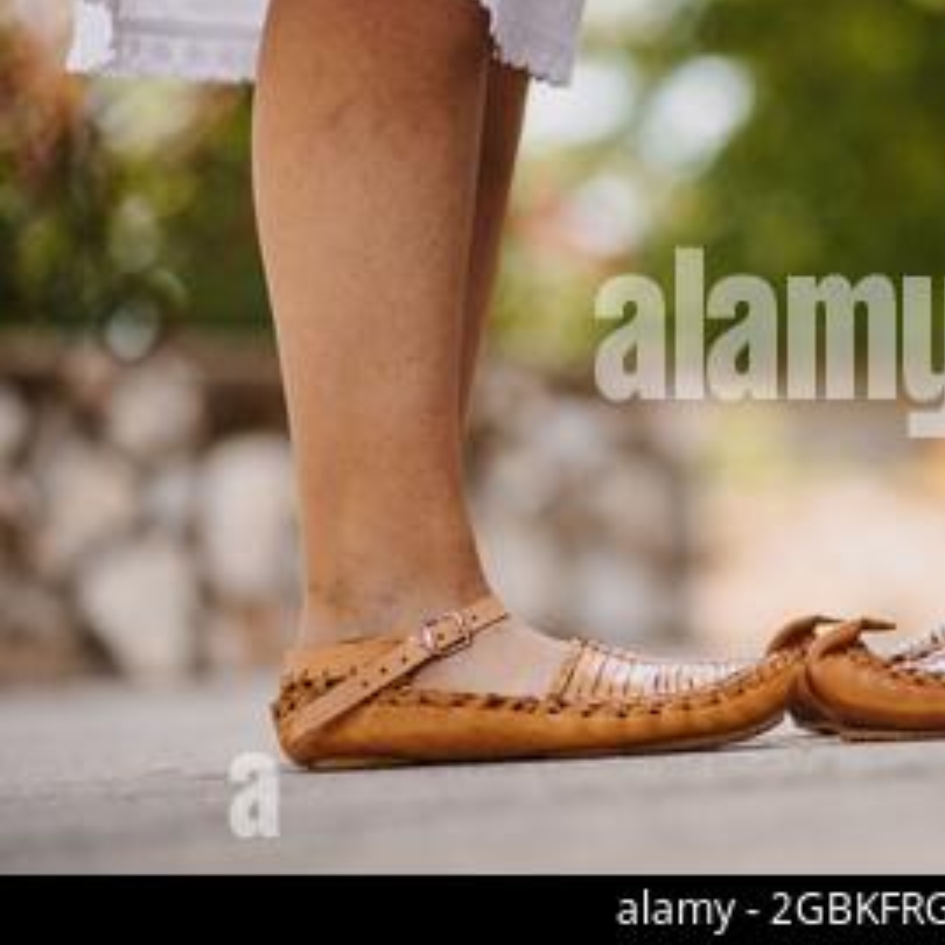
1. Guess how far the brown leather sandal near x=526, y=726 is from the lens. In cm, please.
167.5 cm
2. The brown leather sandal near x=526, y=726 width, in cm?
7.7 cm
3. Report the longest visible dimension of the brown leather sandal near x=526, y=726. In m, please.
0.254 m
